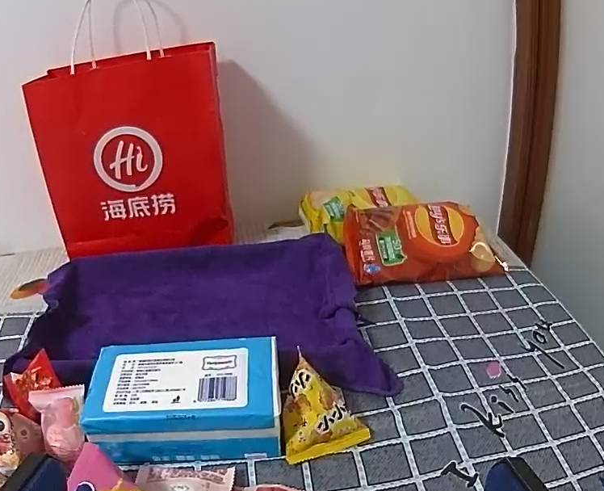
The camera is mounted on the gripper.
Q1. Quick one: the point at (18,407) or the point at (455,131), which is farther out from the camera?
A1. point at (455,131)

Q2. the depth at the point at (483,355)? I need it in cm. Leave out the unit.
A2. 46.7

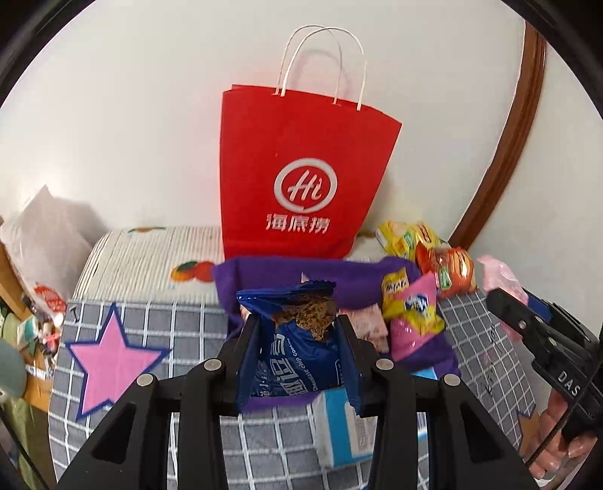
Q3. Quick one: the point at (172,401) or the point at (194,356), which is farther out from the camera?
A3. point at (194,356)

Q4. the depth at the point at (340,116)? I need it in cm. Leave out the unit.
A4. 22.7

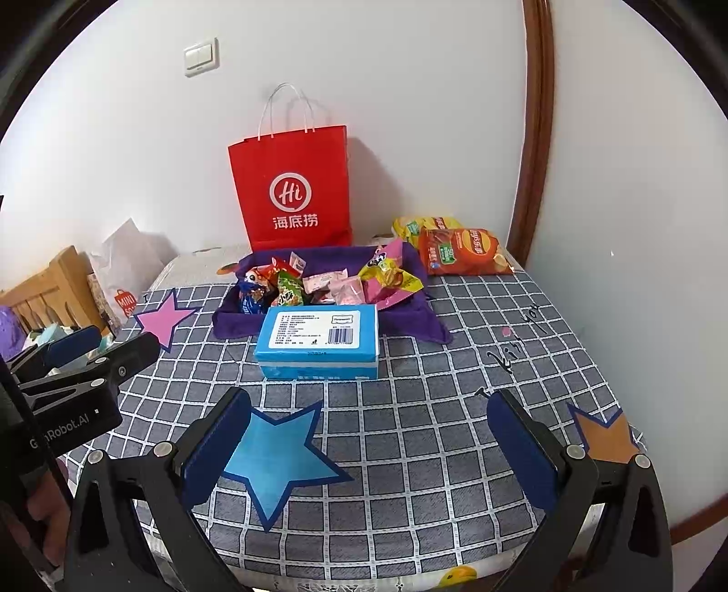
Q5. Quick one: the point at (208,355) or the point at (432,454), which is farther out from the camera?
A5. point at (208,355)

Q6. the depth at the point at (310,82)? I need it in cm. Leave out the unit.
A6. 44.3

